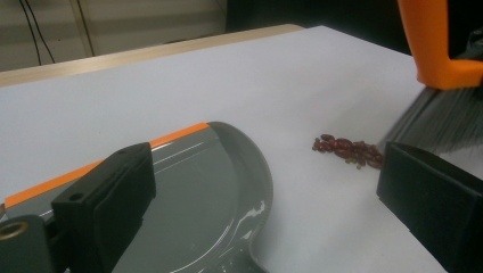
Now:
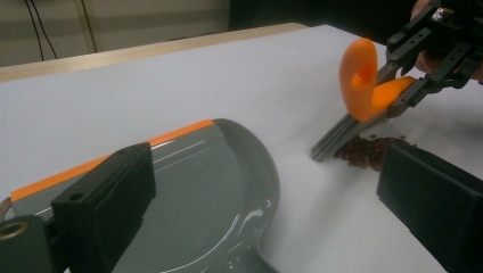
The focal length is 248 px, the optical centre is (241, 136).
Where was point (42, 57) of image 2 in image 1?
[40, 61]
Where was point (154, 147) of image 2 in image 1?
[152, 149]
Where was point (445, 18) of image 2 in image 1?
moved
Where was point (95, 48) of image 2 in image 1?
[92, 51]
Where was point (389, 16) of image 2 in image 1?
[384, 16]
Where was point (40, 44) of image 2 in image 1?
[37, 49]
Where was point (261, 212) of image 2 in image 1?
[255, 212]
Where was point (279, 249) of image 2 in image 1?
[274, 251]
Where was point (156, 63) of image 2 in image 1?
[152, 66]
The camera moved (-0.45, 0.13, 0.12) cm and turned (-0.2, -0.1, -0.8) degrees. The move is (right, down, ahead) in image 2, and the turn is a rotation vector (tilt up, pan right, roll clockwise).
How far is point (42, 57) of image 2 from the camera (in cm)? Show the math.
Same point in image 1: (40, 61)
Lens distortion: small
Corrected for the turn = (40, 61) rotated by (0.2, 0.1, 0.8) degrees = (42, 57)
Parallax in x = 42 - 42 = 0 px, too small to triangulate
Depth ≈ 111.5 cm
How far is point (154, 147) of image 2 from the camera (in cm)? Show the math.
Same point in image 1: (152, 149)
Lens distortion: small
Corrected for the turn = (152, 149) rotated by (0.2, 0.1, 0.8) degrees = (152, 147)
Parallax in x = 152 - 154 = -2 px, too small to triangulate
Depth ≈ 23.0 cm
